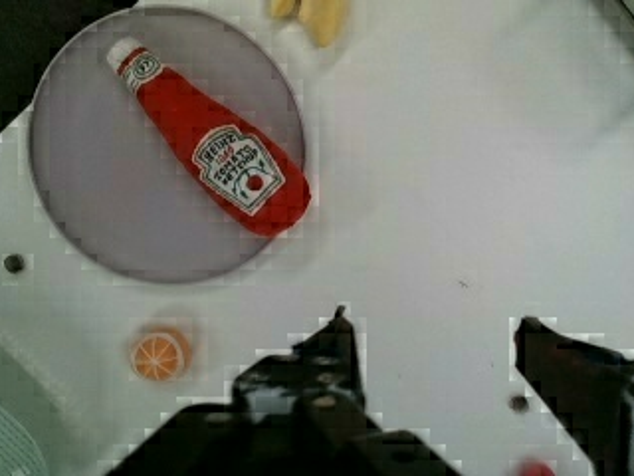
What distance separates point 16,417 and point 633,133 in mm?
616

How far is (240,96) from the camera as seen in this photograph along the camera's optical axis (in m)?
0.572

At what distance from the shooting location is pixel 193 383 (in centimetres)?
57.1

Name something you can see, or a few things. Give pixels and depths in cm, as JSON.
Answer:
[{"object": "orange slice", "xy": [159, 354], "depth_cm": 54.9}, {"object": "round mauve-grey plate", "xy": [80, 199], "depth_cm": 57.6}, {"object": "ketchup bottle", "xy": [212, 165], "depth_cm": 50.8}]

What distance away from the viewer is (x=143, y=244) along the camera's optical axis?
578 mm

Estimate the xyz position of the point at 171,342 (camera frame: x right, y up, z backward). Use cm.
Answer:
(-13.0, -9.3, -55.0)

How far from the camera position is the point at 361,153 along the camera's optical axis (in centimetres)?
57.5

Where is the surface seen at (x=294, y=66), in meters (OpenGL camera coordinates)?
(-0.022, 0.162, -0.578)

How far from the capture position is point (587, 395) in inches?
5.58

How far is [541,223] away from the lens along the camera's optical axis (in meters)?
0.575

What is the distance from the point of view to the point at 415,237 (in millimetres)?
574

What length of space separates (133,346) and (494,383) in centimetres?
33.4

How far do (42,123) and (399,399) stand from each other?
41.2 centimetres

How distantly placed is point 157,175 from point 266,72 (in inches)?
5.56

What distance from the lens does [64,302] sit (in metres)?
0.573
